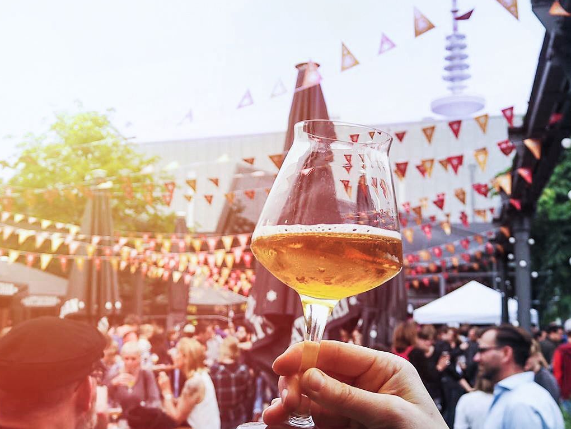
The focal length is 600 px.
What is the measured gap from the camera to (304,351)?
98 centimetres

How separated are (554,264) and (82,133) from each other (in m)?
13.7

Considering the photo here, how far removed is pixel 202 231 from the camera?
29.4 meters

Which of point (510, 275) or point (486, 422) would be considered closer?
point (486, 422)

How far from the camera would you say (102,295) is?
7.11 metres

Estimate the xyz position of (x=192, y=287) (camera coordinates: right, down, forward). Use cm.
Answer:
(-304, 238, 1925)

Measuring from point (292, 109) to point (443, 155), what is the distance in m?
31.3

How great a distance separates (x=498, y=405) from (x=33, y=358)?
267 cm

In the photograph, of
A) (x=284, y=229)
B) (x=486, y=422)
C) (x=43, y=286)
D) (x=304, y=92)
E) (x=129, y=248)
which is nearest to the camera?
(x=284, y=229)

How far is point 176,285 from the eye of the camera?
15.5m

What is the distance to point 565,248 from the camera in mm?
16907

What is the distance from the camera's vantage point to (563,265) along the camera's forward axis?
16.7 m

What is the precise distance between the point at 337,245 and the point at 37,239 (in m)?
11.6

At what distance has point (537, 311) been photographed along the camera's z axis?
19970mm

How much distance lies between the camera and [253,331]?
459cm

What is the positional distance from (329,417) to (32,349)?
1.33 metres

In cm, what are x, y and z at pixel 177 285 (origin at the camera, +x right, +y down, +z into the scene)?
(-283, 188, 1551)

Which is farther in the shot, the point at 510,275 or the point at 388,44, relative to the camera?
the point at 510,275

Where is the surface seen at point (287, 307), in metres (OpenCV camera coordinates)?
(0.01, 0.62, 3.99)

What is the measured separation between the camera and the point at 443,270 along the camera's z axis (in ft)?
74.7

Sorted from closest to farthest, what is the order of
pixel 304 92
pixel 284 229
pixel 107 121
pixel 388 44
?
1. pixel 284 229
2. pixel 304 92
3. pixel 388 44
4. pixel 107 121

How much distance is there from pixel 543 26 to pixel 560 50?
0.44 meters
